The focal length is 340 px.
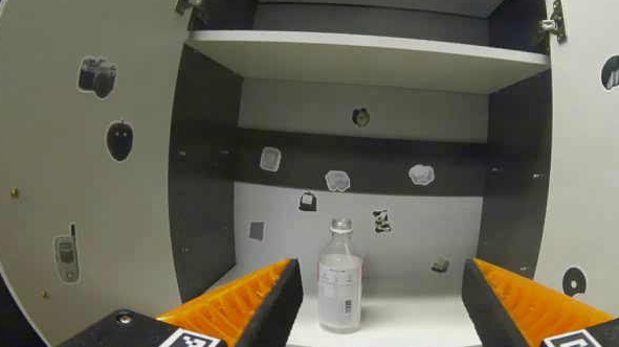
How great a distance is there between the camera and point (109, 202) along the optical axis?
0.961 ft

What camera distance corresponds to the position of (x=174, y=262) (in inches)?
16.80

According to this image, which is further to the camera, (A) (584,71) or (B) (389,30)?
(B) (389,30)

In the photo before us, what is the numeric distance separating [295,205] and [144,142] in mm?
360

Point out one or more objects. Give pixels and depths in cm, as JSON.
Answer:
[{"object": "open white two-door cabinet", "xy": [366, 60], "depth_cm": 43.2}]

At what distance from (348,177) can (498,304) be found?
53.1 centimetres

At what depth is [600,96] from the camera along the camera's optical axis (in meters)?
0.220

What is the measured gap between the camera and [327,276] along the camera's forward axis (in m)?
0.413

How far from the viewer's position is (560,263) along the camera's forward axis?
0.906 ft

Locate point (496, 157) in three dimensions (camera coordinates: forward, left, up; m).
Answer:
(0.521, -0.326, 0.023)

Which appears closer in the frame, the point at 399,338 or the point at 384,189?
the point at 399,338

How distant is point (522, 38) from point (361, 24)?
323 mm

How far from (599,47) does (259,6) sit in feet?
2.094

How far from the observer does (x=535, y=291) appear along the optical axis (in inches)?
3.99

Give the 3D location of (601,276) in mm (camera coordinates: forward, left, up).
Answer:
(206, -250, -126)

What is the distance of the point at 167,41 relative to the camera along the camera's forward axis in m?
0.351

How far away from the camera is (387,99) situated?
0.600 metres

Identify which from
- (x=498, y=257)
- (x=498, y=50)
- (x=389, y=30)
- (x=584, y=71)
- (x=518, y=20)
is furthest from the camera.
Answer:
(x=389, y=30)
